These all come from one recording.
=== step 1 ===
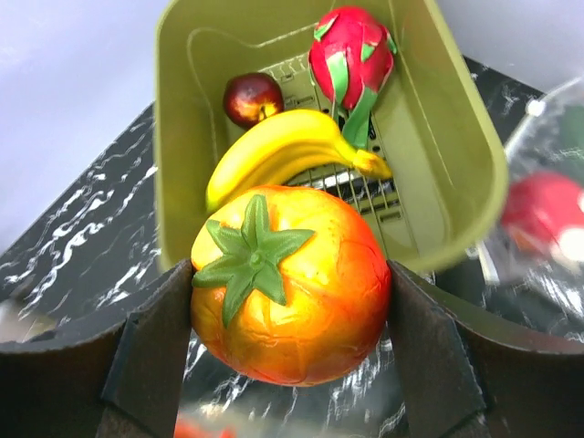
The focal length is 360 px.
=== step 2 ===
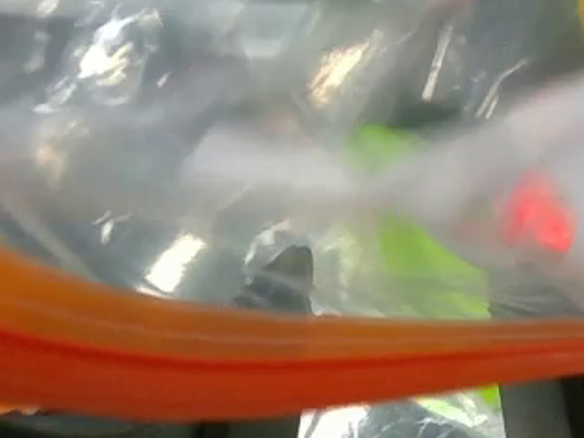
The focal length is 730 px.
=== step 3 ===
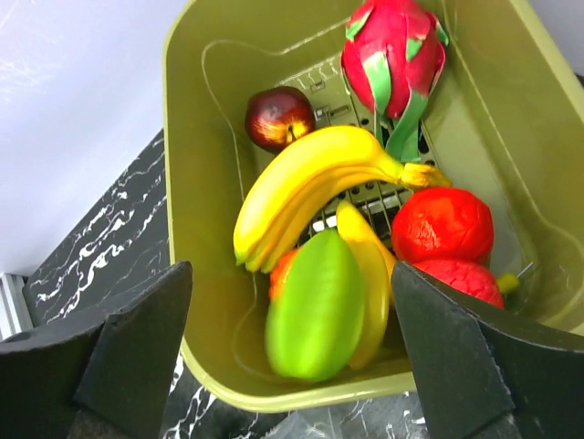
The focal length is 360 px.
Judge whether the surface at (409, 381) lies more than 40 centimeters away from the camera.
no

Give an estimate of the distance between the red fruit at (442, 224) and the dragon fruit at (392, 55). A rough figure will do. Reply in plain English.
Somewhere around 16 centimeters.

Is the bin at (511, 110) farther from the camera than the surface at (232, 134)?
no

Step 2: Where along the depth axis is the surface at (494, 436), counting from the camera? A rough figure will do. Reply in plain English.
I'd say 27 centimeters.

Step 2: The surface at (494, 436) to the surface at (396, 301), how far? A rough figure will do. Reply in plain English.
Straight line: 9 centimeters.

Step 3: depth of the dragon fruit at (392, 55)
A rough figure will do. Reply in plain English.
The depth is 31 centimeters.

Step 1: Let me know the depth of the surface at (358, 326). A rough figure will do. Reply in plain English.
11 centimeters from the camera.

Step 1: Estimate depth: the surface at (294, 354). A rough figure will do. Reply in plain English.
Around 11 centimeters.

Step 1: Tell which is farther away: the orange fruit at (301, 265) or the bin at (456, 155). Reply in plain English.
The bin, it's more distant.

